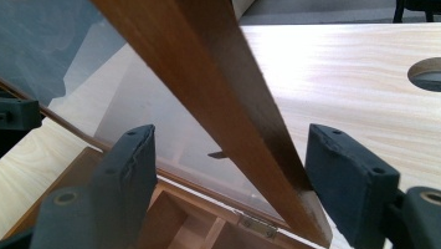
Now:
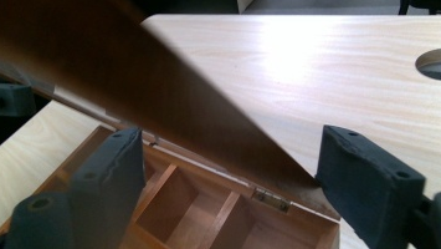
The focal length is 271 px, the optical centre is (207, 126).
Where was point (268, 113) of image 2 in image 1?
hidden
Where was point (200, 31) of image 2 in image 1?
hidden
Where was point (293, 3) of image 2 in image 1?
[290, 7]
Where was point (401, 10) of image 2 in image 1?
[397, 13]
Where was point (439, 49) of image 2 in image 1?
[431, 58]
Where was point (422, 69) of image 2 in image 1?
[416, 78]
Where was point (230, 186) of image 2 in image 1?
[216, 212]
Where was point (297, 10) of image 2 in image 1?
[294, 15]
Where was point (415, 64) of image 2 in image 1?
[408, 74]
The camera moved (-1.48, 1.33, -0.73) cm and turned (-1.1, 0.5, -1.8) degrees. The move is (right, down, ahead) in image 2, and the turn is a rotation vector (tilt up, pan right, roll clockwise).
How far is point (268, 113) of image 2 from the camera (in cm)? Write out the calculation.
Same point in image 1: hidden, so can't triangulate
Depth by eye ≈ 30.0 cm
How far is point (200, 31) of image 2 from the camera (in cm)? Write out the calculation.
Same point in image 1: hidden, so can't triangulate
Depth by eye ≈ 48.8 cm
